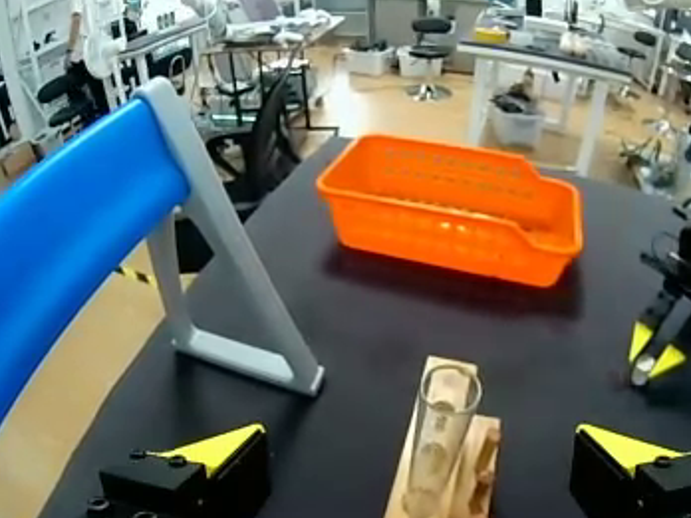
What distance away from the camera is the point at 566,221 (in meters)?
0.463

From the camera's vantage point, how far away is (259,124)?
36.22 inches

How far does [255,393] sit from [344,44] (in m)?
5.108

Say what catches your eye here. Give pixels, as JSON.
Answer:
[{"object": "tube", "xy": [439, 437]}]

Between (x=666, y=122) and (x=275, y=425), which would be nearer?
(x=275, y=425)

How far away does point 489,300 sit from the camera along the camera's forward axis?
1.410 feet

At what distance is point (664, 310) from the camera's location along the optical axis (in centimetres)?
31.1

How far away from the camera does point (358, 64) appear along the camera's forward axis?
11.534 ft

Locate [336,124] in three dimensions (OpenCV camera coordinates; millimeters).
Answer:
(-78, -897, 2718)

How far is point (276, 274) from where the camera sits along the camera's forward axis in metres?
0.491

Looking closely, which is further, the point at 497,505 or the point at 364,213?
the point at 364,213

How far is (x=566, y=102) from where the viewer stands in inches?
98.02

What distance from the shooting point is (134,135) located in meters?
0.208

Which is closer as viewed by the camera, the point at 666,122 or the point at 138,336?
the point at 138,336

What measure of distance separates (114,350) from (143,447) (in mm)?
1318

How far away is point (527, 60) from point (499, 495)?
5.018 ft

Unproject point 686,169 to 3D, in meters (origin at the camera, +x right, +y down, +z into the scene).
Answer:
(1.650, -0.477, 1.550)

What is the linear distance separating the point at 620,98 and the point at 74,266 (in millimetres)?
4408
